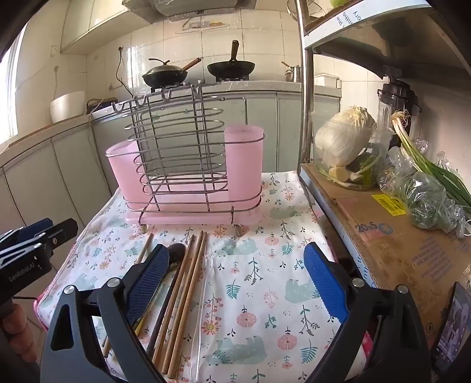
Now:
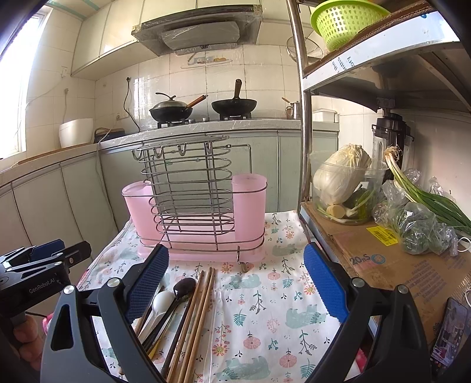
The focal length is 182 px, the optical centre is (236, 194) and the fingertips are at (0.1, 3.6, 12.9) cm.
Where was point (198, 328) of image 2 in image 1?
[186, 302]
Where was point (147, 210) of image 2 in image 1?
[133, 170]
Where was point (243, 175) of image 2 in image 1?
[237, 127]
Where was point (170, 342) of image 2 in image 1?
[155, 318]
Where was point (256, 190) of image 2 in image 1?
[251, 140]
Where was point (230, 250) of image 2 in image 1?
[223, 211]
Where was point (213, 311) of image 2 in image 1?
[203, 281]
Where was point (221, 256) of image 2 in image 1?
[213, 217]
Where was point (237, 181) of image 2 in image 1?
[230, 131]
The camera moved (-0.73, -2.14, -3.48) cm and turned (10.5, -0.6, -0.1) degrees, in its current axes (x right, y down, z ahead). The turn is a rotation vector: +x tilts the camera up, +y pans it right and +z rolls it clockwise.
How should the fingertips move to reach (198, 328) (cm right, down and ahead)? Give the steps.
In image 1: (186, 302)
Lens distortion: too large to triangulate
Depth by eye ≈ 20.1 cm
Right of the camera ≈ -5.3 cm
Down from the camera ≈ 18.9 cm
Offset = (right, down, depth) - fingertips = (-5.3, 18.9, 20.1) - (0.1, 3.6, 12.9) = (-5.4, 15.3, 7.2) cm
Is that point where the fingertips would close? no
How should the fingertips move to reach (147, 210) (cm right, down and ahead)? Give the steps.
In image 1: (133, 170)
Lens distortion: too large to triangulate
Depth by eye ≈ 31.8 cm
Right of the camera ≈ -17.0 cm
Down from the camera ≈ 3.0 cm
Offset = (right, down, depth) - fingertips = (-17.0, 3.0, 31.8) - (0.1, 3.6, 12.9) = (-17.1, -0.6, 18.9) cm
Is that point where the fingertips would close? no
